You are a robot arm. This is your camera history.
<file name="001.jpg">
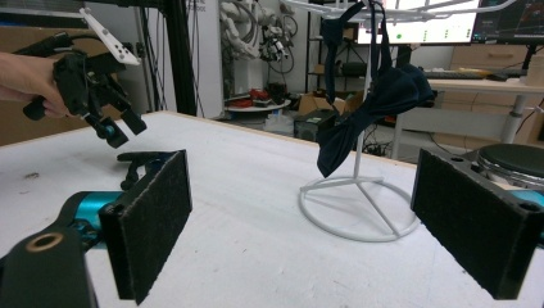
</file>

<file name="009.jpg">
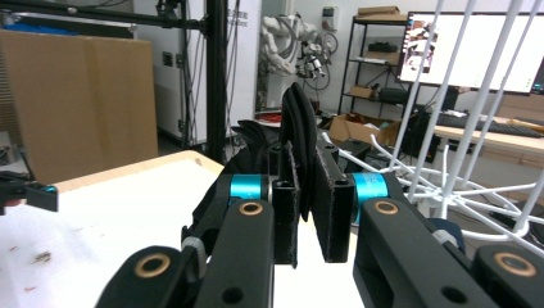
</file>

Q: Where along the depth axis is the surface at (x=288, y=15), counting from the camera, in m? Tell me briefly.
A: Roughly 3.032m from the viewpoint.
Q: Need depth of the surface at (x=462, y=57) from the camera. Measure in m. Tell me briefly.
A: 1.377m, roughly.
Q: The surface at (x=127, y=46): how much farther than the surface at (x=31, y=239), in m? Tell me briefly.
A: Around 1.314m, I think.
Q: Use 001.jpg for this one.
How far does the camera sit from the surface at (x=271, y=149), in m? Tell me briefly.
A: It's roughly 0.491m from the lens.
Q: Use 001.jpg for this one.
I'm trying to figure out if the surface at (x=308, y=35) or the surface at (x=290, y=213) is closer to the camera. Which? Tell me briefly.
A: The surface at (x=290, y=213) is nearer the lens.
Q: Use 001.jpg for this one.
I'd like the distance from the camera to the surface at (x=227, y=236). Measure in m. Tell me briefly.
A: Roughly 0.276m from the viewpoint.
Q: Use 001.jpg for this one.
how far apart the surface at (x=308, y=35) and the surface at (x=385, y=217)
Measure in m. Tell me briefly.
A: It's about 3.248m.
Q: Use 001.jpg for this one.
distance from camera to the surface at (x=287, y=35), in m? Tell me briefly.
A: Close to 3.289m.
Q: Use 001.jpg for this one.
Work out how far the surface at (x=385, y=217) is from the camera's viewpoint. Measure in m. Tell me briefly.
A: The depth is 0.282m.
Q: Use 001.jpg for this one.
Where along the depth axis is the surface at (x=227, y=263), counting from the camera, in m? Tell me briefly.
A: Estimated at 0.242m.
